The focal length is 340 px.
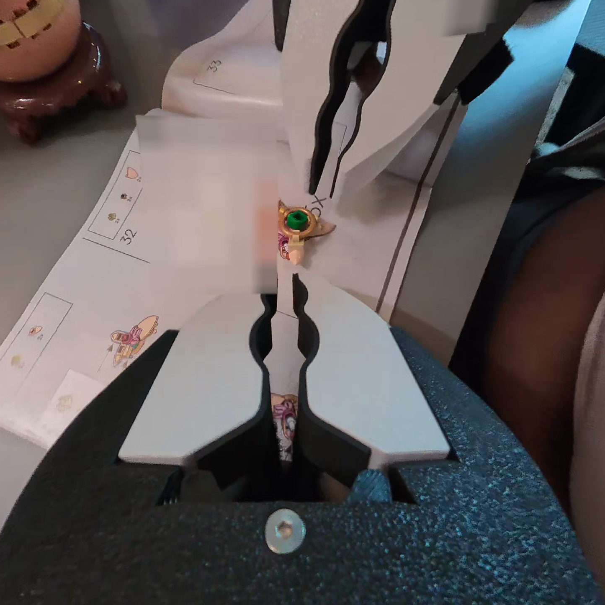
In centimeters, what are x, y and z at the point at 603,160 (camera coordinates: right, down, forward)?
(19.0, -9.1, 22.4)

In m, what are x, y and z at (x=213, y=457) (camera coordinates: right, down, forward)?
(-0.018, 0.030, 0.065)

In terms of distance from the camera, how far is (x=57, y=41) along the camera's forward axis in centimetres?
16.7

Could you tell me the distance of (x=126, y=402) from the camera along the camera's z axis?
73mm

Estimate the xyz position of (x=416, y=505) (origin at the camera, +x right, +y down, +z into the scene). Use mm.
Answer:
(19, 34, 58)

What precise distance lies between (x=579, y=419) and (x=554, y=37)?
245 millimetres

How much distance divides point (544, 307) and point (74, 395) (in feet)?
0.785

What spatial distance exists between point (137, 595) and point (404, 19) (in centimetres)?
16.1

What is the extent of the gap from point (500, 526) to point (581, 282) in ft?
0.547

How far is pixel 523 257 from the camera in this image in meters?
0.202

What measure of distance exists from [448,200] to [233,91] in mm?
145

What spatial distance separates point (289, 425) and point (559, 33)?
30.6cm

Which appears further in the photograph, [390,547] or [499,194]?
[499,194]

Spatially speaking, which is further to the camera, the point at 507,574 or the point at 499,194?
the point at 499,194

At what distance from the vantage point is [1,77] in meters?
0.168

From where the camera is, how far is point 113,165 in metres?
0.199

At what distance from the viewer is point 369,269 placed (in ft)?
0.587

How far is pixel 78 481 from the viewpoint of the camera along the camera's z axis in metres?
0.059

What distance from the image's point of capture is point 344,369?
0.272ft

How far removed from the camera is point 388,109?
0.128m
